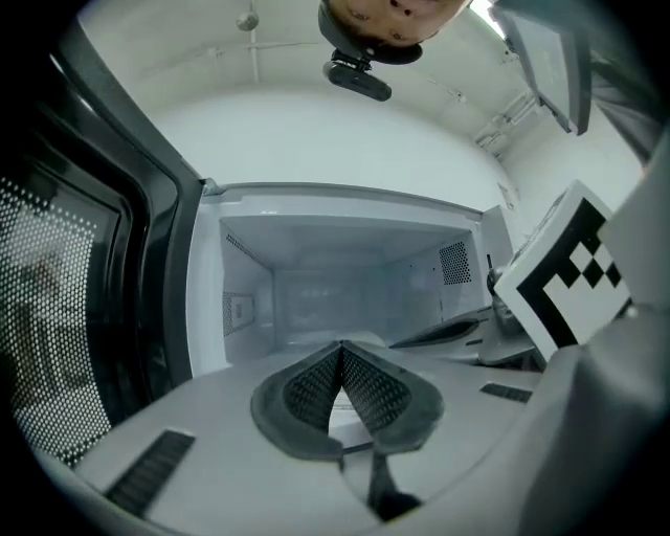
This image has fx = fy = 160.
Which is nearer to us in this shot, the spot at (262, 216) or the spot at (340, 367)? That's the spot at (340, 367).
What is the distance between the spot at (340, 367) and the spot at (262, 216), measured point to point? Somewhere around 151 mm.
